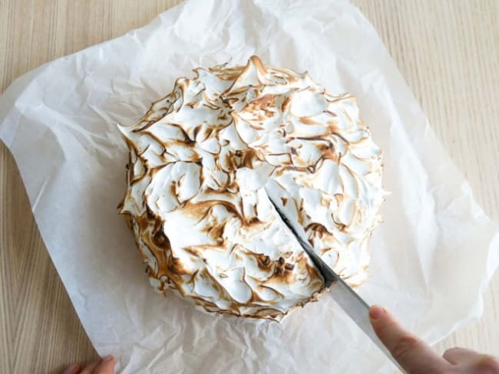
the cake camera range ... 0.69 metres
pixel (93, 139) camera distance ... 0.79 metres
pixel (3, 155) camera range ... 0.79 metres
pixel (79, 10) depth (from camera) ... 0.83 metres
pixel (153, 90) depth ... 0.80 metres
